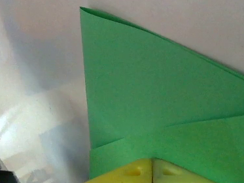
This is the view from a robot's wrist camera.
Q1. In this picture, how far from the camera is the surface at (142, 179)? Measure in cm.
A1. 7.5 cm.

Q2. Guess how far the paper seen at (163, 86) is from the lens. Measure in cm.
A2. 7.6 cm.

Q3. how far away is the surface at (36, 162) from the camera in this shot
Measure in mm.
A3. 285 mm.

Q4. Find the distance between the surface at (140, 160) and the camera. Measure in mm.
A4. 88 mm.

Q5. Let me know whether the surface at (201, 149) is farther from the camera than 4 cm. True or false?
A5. True.

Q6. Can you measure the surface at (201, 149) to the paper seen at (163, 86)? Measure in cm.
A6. 2.1 cm.

